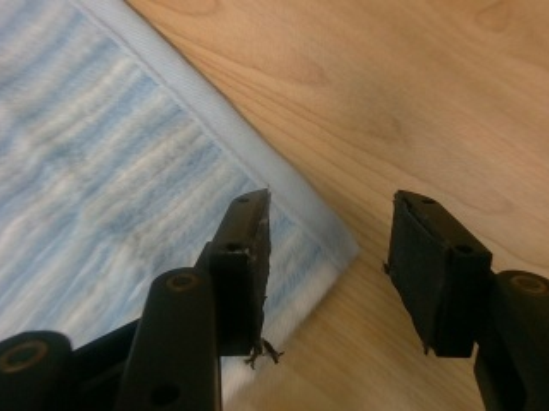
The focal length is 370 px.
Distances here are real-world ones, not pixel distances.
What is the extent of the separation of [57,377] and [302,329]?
94 mm

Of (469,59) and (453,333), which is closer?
(453,333)

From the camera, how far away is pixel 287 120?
138 millimetres

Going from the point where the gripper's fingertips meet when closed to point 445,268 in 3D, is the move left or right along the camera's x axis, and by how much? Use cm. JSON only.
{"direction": "right", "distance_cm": 1.9}

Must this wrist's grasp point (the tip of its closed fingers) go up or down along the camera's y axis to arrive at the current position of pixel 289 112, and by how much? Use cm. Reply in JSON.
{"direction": "up", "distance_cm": 4.3}

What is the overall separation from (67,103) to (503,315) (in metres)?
0.154

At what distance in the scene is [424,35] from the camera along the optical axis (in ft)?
0.447

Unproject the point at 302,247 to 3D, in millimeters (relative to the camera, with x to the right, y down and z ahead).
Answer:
(10, 15, 134)

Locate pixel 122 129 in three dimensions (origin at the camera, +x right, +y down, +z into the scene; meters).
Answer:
(-0.057, -0.029, 0.142)

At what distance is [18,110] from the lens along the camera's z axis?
0.145 m

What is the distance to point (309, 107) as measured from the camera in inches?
5.43

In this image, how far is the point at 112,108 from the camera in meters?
0.143

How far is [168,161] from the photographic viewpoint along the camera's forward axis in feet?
0.460

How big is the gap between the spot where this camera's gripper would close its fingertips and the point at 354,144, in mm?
42

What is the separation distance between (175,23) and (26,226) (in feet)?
0.310

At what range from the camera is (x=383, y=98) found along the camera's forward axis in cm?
13.6

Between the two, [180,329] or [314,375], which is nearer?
[180,329]

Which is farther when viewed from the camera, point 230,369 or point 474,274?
point 230,369

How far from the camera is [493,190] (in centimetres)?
13.2

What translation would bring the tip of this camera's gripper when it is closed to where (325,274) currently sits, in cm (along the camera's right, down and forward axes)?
(0.4, 1.7, 2.3)

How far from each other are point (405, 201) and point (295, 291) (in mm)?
58

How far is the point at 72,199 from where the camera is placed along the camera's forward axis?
142 millimetres

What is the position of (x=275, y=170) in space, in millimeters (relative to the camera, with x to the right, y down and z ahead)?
(0, -13, 137)

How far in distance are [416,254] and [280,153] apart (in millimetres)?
68

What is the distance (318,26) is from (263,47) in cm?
2.2
